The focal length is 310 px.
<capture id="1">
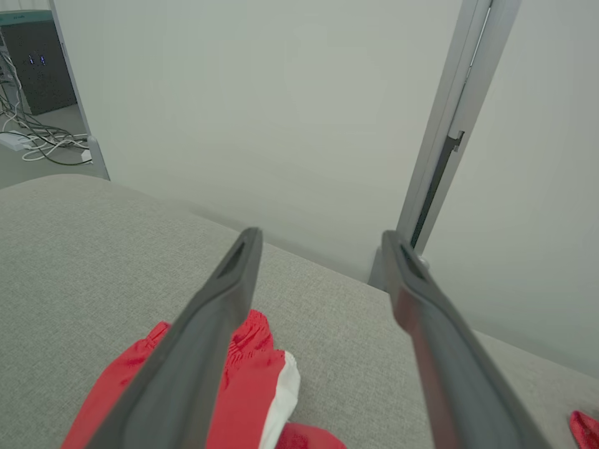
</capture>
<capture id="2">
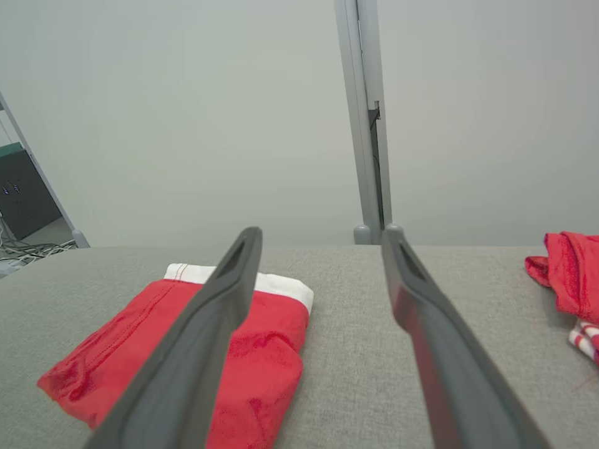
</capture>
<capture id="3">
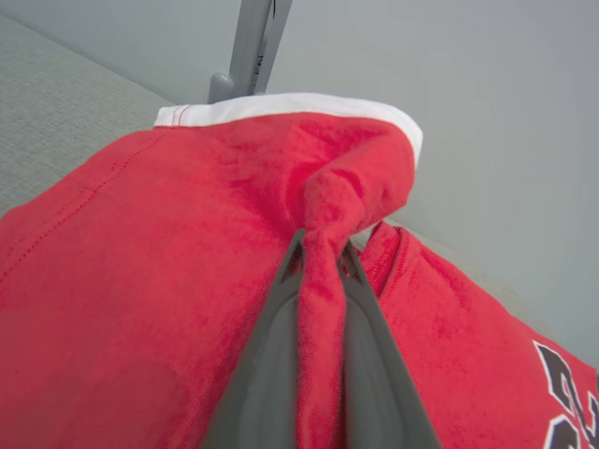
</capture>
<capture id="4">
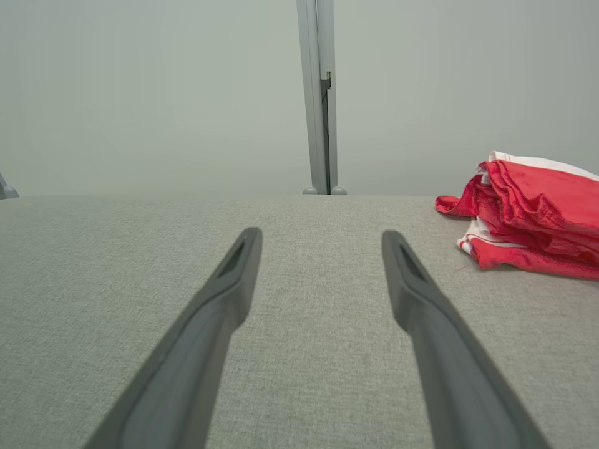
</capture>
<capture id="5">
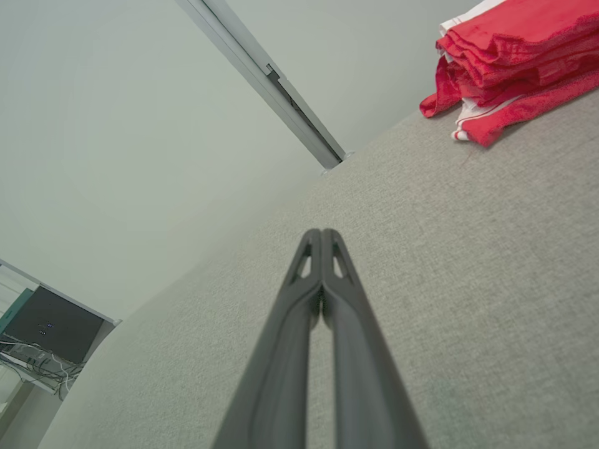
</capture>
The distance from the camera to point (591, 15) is 16.7 cm.
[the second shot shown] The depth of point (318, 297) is 30.6 cm.
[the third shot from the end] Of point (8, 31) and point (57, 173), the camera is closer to point (57, 173).
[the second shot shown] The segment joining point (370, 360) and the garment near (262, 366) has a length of 8.1 cm.
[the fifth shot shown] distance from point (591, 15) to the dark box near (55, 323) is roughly 253.8 cm
